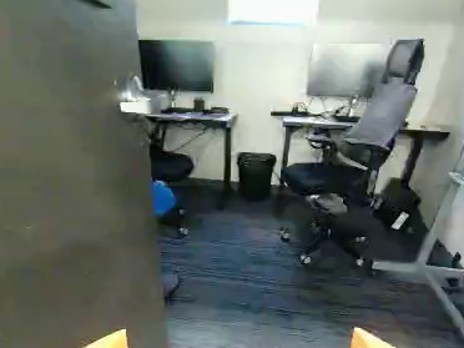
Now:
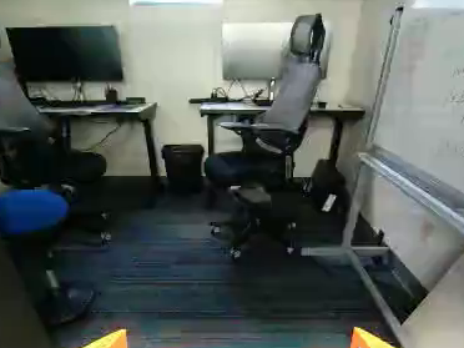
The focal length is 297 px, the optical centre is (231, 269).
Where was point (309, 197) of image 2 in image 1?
[378, 214]
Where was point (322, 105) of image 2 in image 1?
[405, 124]
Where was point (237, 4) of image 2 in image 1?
[329, 26]
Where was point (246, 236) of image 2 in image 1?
[316, 244]
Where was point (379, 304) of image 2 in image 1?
[458, 324]
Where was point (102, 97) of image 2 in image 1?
[191, 106]
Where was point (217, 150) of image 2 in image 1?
[291, 161]
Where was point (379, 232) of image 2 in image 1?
[455, 255]
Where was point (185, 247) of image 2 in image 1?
[256, 248]
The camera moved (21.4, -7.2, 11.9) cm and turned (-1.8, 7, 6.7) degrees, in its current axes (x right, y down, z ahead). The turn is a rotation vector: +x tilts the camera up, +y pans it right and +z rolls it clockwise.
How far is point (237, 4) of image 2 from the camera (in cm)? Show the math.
Match in image 1: (329, 26)
Lens distortion: small
With the camera's turn undone = (329, 26) rotated by (1.8, -7, -6.7) degrees = (263, 9)
Disparity in x = 263 - 237 = 26 px
Pixels from centre = 263 - 231 = 32 px
Depth = (focal length * move right - pixels from centre * move ahead) / disparity = (297 * 21.4 - 32 * 11.9) / 26 = (6355.8 - 380.8) / 26 = 5975 / 26 = 229.8 cm
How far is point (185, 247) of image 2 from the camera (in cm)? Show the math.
Match in image 1: (256, 248)
Lens distortion: small
With the camera's turn undone = (256, 248) rotated by (1.8, -7, -6.7) degrees = (217, 238)
Disparity in x = 217 - 185 = 32 px
Pixels from centre = 217 - 231 = -14 px
Depth = (focal length * move right - pixels from centre * move ahead) / disparity = (297 * 21.4 - (-14) * 11.9) / 32 = (6355.8 - (-166.6)) / 32 = 6522.4 / 32 = 203.8 cm
